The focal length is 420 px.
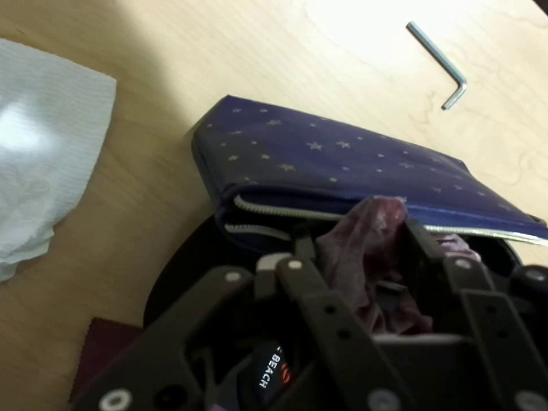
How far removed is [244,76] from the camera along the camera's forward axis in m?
0.264

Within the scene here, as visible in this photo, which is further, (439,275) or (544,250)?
(544,250)

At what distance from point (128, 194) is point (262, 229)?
149mm

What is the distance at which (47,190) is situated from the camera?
25.9cm

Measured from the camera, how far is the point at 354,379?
0.244 feet

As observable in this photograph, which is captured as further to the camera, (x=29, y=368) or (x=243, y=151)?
(x=29, y=368)

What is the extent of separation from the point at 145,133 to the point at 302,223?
0.497ft

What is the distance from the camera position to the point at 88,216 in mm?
282

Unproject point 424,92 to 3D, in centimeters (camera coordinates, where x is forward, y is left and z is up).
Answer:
(27.6, -10.0, 7.5)

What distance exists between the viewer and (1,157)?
26.2cm

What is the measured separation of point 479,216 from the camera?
180mm

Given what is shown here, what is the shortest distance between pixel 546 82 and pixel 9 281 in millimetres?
390

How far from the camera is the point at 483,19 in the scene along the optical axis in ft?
0.871

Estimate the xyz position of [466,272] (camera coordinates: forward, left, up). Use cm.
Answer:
(12.3, -5.7, -2.0)

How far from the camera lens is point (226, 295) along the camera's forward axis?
11.0cm

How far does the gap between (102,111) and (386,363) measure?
0.748 feet

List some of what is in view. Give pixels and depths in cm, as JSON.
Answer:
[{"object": "hex key", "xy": [437, 54], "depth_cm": 26.7}, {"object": "purse", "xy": [309, 148], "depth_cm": 20.6}, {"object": "hair ribbon", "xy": [358, 250], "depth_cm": 15.4}, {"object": "white cloth", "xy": [12, 154], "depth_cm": 26.1}]

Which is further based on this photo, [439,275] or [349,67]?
[349,67]
